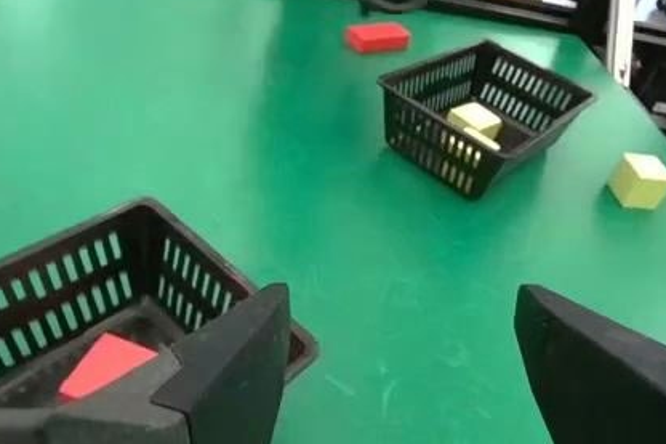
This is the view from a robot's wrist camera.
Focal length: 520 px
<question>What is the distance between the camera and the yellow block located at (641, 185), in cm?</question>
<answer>That's 39.0 cm.</answer>
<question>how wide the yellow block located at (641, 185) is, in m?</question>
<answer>It measures about 0.040 m.</answer>
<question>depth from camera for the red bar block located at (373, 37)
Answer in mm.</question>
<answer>Close to 514 mm.</answer>
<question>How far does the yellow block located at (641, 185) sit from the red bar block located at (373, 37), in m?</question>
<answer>Estimated: 0.280 m.</answer>
